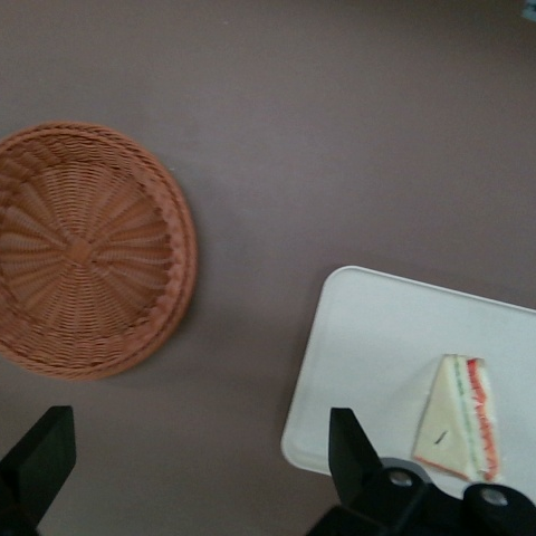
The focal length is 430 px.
1. With 12 o'clock as straight ahead, which is closer to the direction of the tray near [367, 335] for a viewer at the camera looking where it looks: 3 o'clock or 9 o'clock?
3 o'clock
2. Is a small leftward camera yaw a good way to centre the tray near [367, 335]?
no
